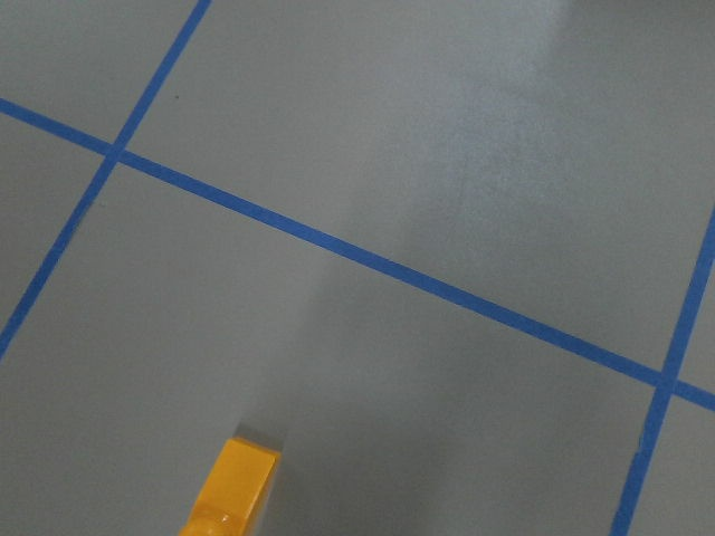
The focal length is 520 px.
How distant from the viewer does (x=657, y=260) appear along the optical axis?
0.337 meters

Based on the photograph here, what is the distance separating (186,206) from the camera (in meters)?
0.358

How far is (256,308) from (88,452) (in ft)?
0.447

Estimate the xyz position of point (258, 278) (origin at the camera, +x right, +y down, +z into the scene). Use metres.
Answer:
(-0.067, 0.008, 0.345)

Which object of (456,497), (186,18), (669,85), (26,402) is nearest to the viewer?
(456,497)

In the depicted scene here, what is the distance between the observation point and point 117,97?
0.379m

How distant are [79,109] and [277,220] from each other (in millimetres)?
173

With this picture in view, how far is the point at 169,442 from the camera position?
0.323 metres

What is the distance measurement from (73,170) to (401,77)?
0.801ft

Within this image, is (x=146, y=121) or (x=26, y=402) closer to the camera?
(x=26, y=402)

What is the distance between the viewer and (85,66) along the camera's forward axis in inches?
15.21

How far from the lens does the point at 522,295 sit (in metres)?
0.336

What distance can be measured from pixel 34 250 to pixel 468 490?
1.073ft

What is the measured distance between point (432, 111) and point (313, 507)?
10.79 inches

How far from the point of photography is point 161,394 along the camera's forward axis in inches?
12.98

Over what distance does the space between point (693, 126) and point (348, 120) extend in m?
0.240

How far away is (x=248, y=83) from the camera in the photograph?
378 millimetres

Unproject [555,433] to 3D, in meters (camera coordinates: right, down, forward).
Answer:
(0.120, 0.102, 0.316)

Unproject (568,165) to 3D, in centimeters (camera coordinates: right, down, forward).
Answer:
(14.3, -6.9, 35.4)

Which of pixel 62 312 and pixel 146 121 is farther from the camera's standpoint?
pixel 146 121

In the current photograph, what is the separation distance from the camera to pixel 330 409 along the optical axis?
0.324m

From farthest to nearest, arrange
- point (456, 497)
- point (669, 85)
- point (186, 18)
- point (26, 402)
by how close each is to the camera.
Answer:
1. point (186, 18)
2. point (669, 85)
3. point (26, 402)
4. point (456, 497)
